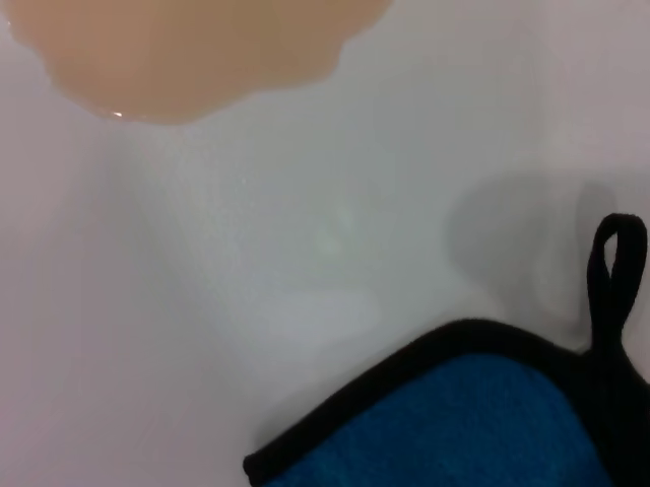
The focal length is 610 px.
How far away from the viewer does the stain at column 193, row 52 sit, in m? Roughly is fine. 0.19 metres
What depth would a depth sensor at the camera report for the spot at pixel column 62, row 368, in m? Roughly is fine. 0.19 metres
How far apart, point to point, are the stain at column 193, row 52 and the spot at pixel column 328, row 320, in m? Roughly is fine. 0.09 metres
